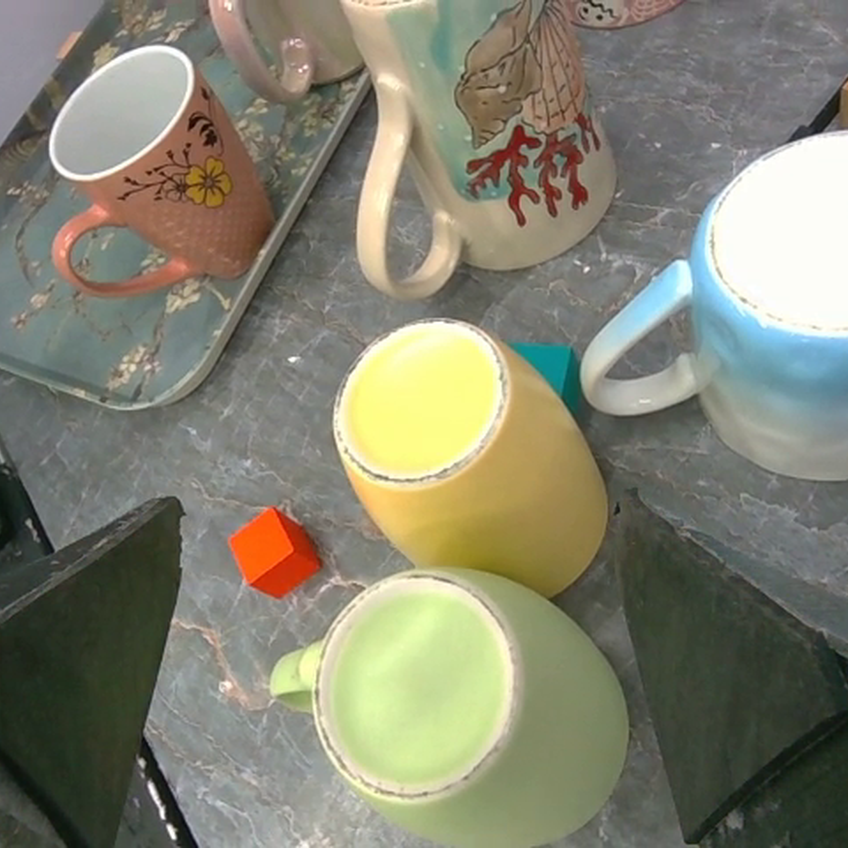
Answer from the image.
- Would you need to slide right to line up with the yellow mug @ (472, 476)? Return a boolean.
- true
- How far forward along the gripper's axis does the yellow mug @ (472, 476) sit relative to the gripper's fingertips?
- 45mm
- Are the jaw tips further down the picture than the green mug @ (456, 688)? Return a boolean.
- false
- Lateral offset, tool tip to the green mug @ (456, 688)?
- right 15mm
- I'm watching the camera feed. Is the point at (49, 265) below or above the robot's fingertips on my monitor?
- above
